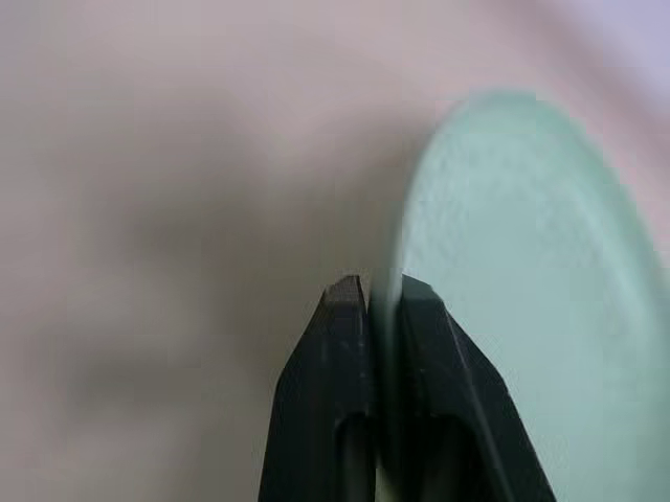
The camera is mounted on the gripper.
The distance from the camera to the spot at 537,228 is 16.9 cm.
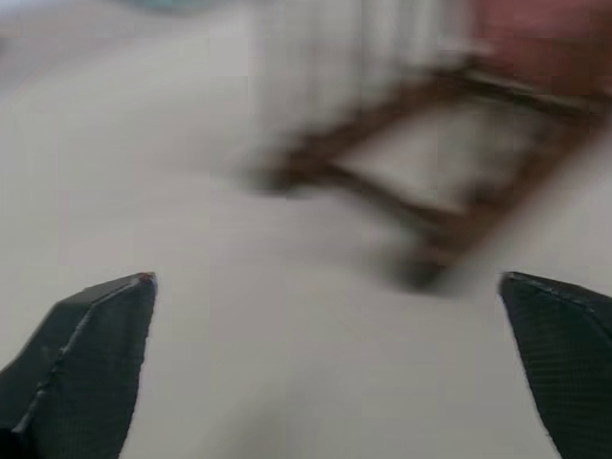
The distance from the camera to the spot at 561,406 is 8.2 cm.
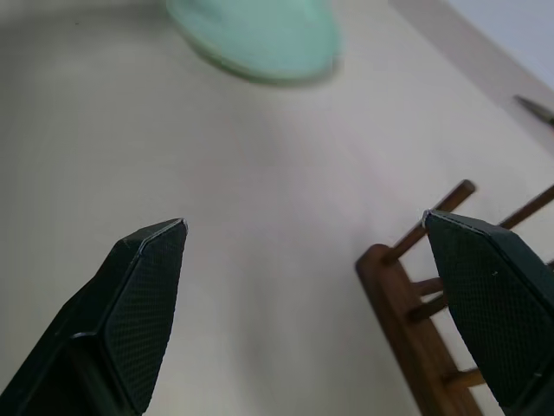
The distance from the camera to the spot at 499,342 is 6.9 cm.
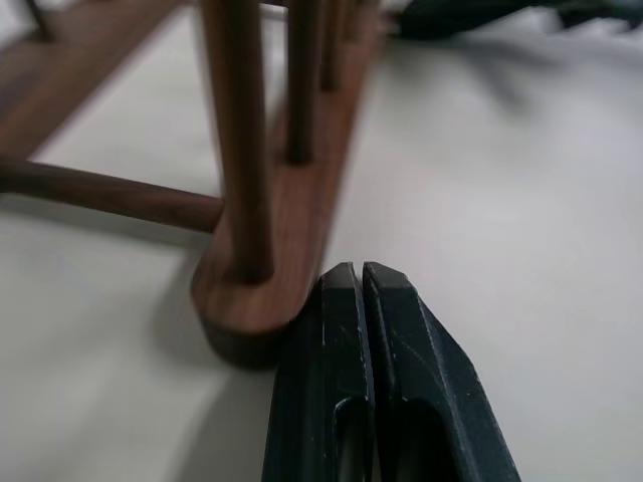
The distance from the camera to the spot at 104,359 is 8.7 cm.
